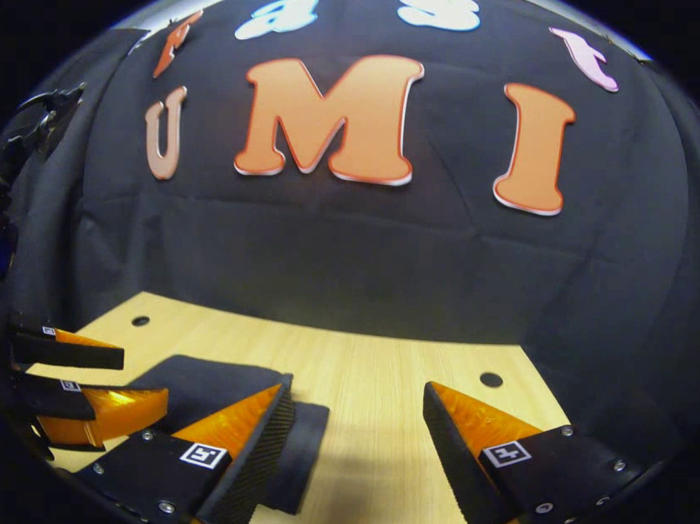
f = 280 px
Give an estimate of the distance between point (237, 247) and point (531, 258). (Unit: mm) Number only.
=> 674
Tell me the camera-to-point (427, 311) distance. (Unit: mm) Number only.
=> 592
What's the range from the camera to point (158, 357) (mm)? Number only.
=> 444
